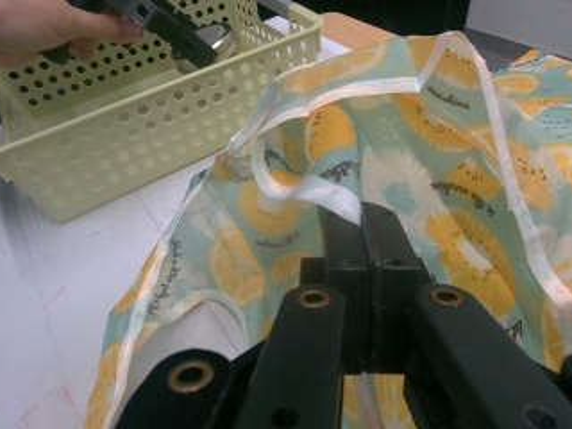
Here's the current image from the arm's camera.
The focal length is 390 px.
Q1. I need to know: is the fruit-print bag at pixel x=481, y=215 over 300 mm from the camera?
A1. No

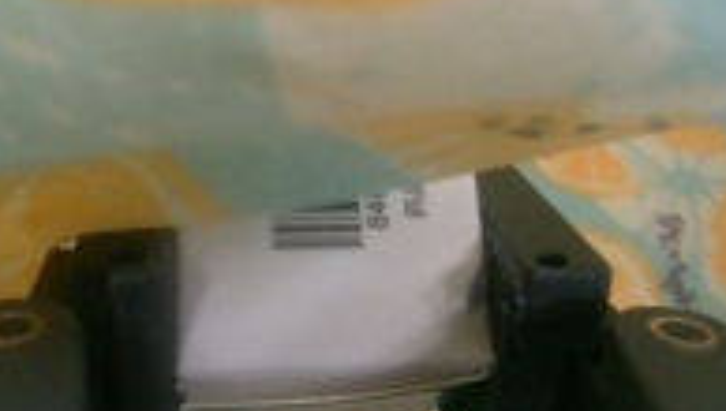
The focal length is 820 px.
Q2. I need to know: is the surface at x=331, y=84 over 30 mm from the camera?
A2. Yes

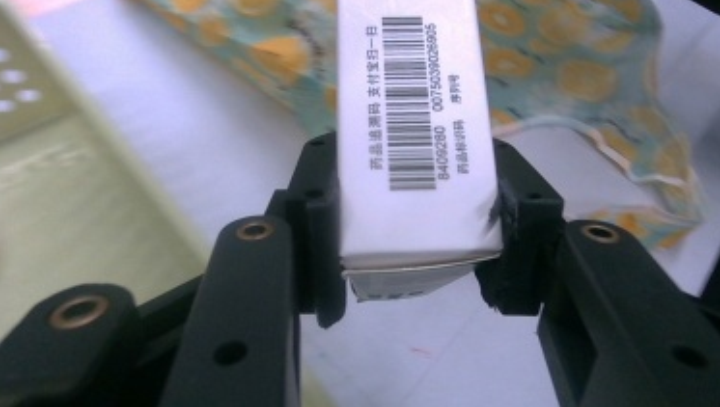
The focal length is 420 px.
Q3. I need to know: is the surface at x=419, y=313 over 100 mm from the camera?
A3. Yes

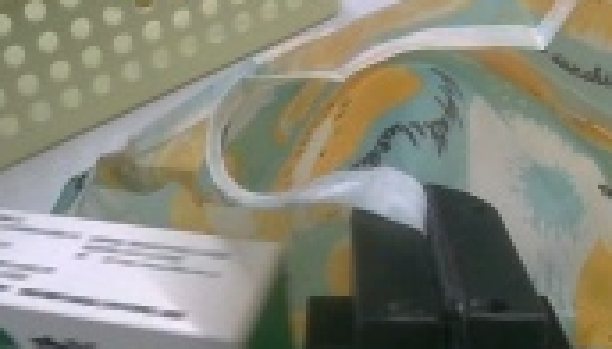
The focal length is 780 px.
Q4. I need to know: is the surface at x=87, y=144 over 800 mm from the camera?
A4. No

